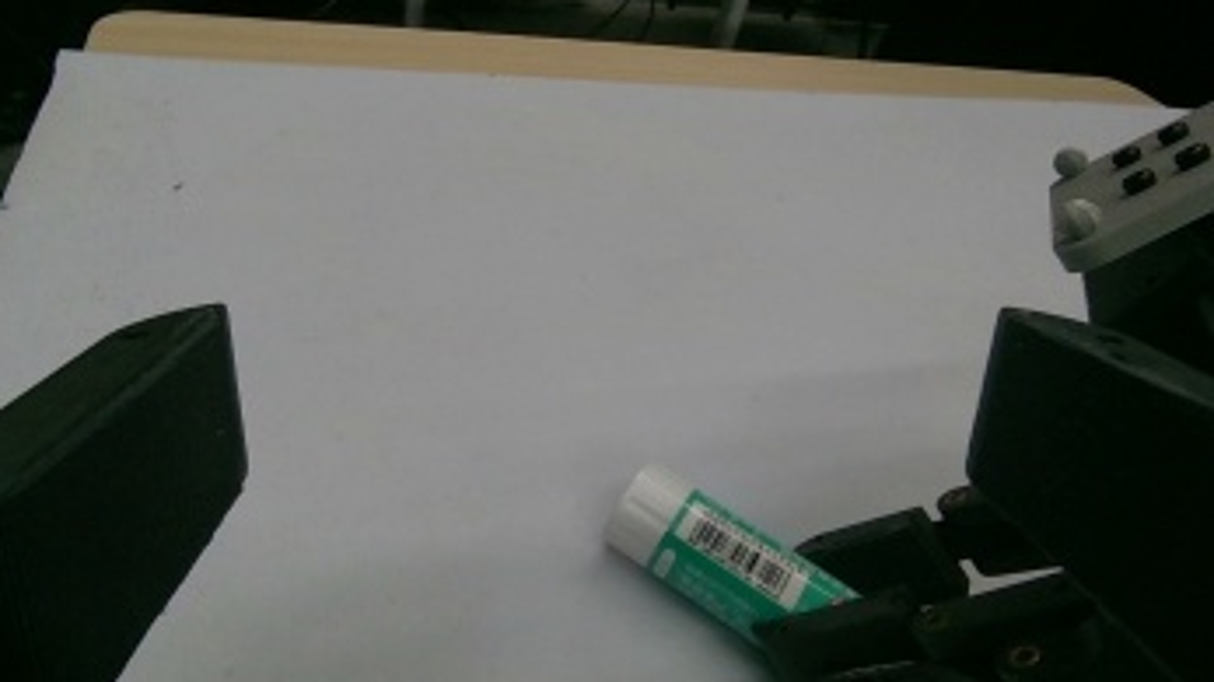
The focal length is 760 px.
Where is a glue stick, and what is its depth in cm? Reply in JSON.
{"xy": [750, 578], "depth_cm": 19.2}
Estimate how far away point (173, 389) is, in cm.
7.7
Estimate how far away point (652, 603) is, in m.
0.205
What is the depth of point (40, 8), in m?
1.298
